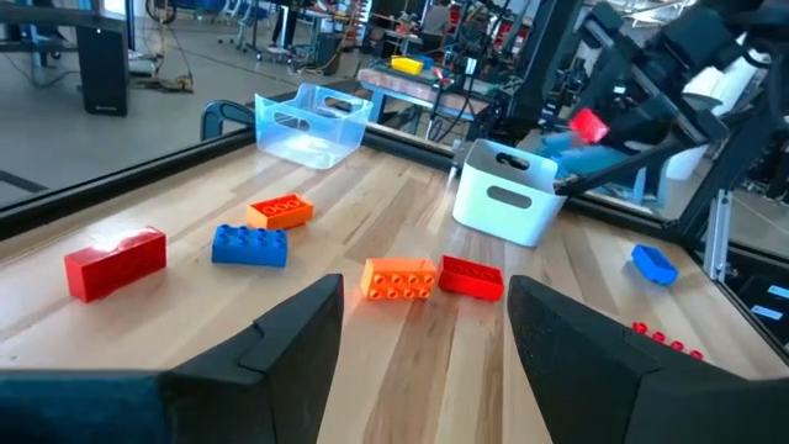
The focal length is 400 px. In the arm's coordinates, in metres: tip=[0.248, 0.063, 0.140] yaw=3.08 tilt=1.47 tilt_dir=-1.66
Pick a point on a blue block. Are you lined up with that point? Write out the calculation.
Blue block: pixel (244, 246)
Going straight down, the gripper lands: below the image
Offset right in the image ~ -0.119 m
Offset up in the image ~ 0.217 m
Image right, in the arm's axes = (cos(yaw), sin(yaw)) = (cos(3.08), sin(3.08)) = (-0.998, 0.062)
Image up, in the arm's axes = (-sin(yaw), cos(yaw)) = (-0.062, -0.998)
Move = offset right * image right + offset up * image up = -0.119 * (-0.998, 0.062) + 0.217 * (-0.062, -0.998) = (0.105, -0.224) m
Goal = tip + move = (0.248, 0.063) + (0.105, -0.224) = (0.353, -0.161) m
Distance to move = sqrt(0.105**2 + (-0.224)**2) = 0.247 m
Lined up (within 0.02 m)? 0.247 >= 0.02, so no
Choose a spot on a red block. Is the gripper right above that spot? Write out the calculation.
Red block: pixel (121, 259)
Going straight down, the gripper lands: below the image
Offset right in the image ~ -0.189 m
Offset up in the image ~ 0.159 m
Image right, in the arm's axes = (cos(yaw), sin(yaw)) = (cos(3.08), sin(3.08)) = (-0.998, 0.062)
Image up, in the arm's axes = (-sin(yaw), cos(yaw)) = (-0.062, -0.998)
Move = offset right * image right + offset up * image up = -0.189 * (-0.998, 0.062) + 0.159 * (-0.062, -0.998) = (0.179, -0.170) m
Goal = tip + move = (0.248, 0.063) + (0.179, -0.170) = (0.427, -0.107) m
Distance to move = sqrt(0.179**2 + (-0.170)**2) = 0.247 m
Lined up (within 0.02 m)? 0.247 >= 0.02, so no
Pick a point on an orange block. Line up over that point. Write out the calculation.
Orange block: pixel (396, 278)
Going straight down, the gripper lands: below the image
Offset right in the image ~ 0.018 m
Offset up in the image ~ 0.212 m
Image right, in the arm's axes = (cos(yaw), sin(yaw)) = (cos(3.08), sin(3.08)) = (-0.998, 0.062)
Image up, in the arm's axes = (-sin(yaw), cos(yaw)) = (-0.062, -0.998)
Move = offset right * image right + offset up * image up = 0.018 * (-0.998, 0.062) + 0.212 * (-0.062, -0.998) = (-0.031, -0.210) m
Goal = tip + move = (0.248, 0.063) + (-0.031, -0.210) = (0.217, -0.147) m
Distance to move = sqrt((-0.031)**2 + (-0.210)**2) = 0.212 m
Already lined up (within 0.02 m)? 0.212 >= 0.02, so no
